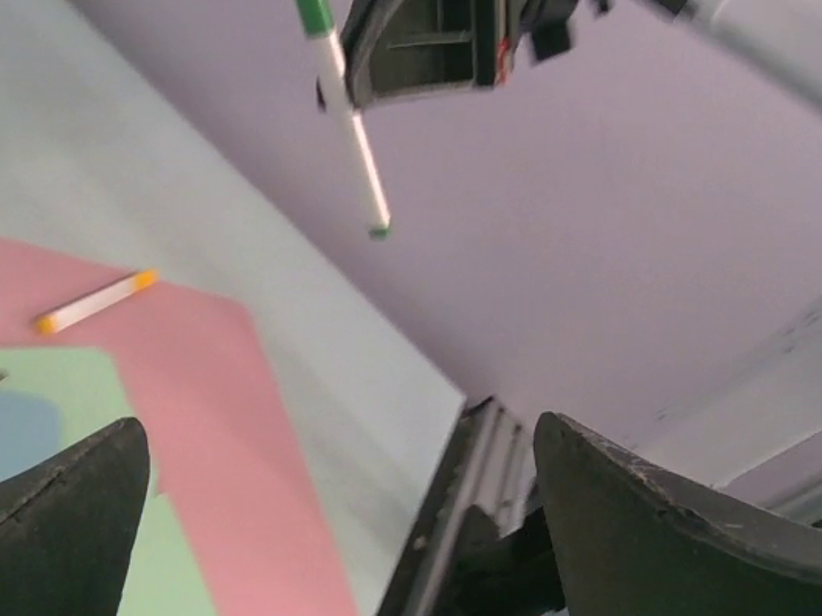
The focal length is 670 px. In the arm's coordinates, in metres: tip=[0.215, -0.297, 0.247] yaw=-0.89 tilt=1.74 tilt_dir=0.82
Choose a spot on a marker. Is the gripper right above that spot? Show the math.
Marker: at (131, 284)
Going straight down, the gripper lands: below the picture
Error right in the picture ≈ -0.027 m
Error up in the picture ≈ 0.314 m
Picture right, in the arm's axes = (cos(yaw), sin(yaw)) = (cos(-0.89), sin(-0.89)) = (0.629, -0.777)
Picture up, in the arm's axes = (-sin(yaw), cos(yaw)) = (0.777, 0.629)
Move = error right × picture right + error up × picture up = -0.027 × (0.629, -0.777) + 0.314 × (0.777, 0.629) = (0.227, 0.218) m
Target = tip + move = (0.215, -0.297) + (0.227, 0.218) = (0.442, -0.079) m
Length of the move = √(0.227² + 0.218²) = 0.315 m
Lined up (within 0.02 m)? 0.315 ≥ 0.02, so no
